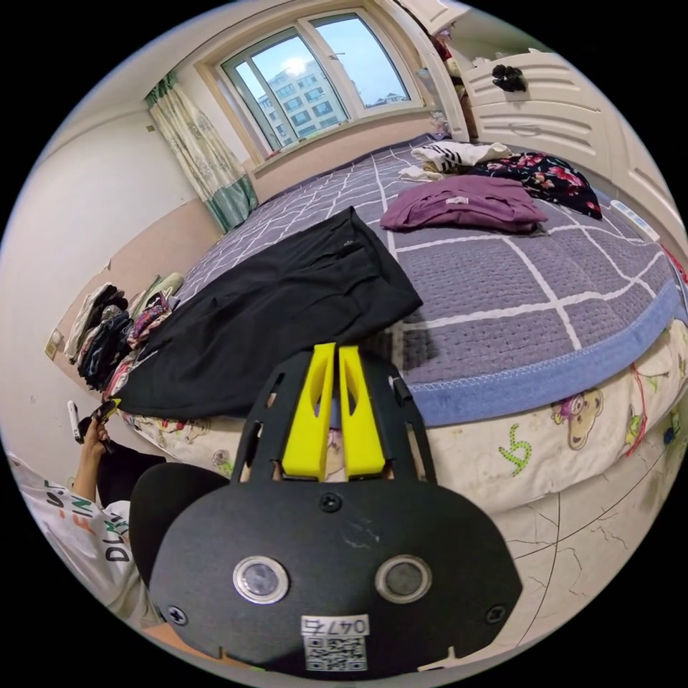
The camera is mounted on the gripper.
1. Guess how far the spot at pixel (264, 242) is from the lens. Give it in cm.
81.8
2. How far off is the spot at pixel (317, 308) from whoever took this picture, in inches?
12.5
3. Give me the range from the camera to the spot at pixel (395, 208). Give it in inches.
17.0
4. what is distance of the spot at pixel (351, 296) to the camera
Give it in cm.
30.4
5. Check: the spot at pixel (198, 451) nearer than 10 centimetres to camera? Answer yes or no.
No.
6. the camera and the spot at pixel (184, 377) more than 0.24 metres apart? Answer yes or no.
Yes.
